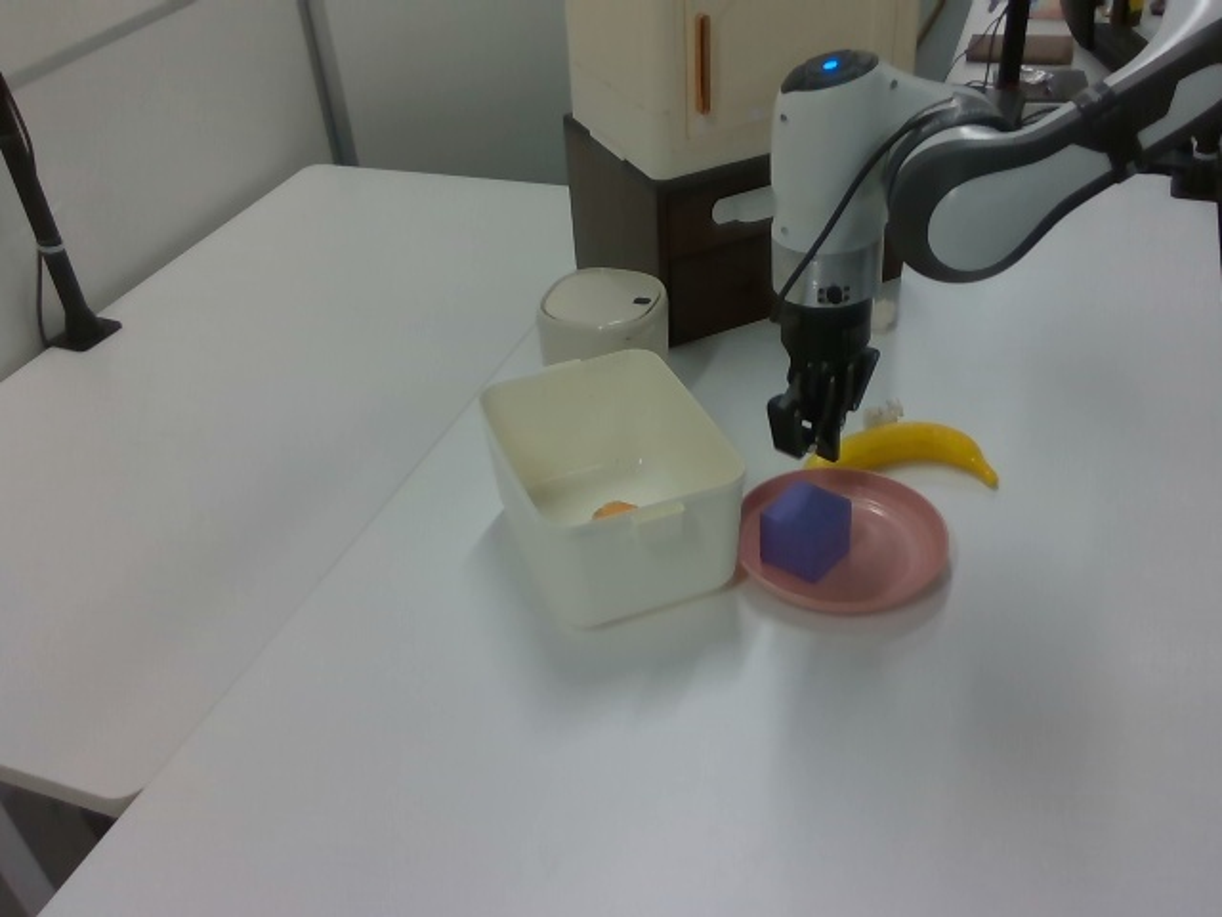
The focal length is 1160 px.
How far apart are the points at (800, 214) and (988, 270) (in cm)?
15.0
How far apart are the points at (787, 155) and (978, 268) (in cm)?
16.5
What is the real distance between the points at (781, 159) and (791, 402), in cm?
20.7
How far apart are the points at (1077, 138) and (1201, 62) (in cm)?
8.5
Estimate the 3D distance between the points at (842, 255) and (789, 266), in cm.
4.4
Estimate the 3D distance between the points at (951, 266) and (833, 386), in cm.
20.4
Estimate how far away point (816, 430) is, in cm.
100.5
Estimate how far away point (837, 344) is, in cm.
94.2
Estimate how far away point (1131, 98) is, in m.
0.74
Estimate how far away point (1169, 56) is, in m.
0.74
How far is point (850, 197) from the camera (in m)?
0.86
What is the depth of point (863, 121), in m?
0.83
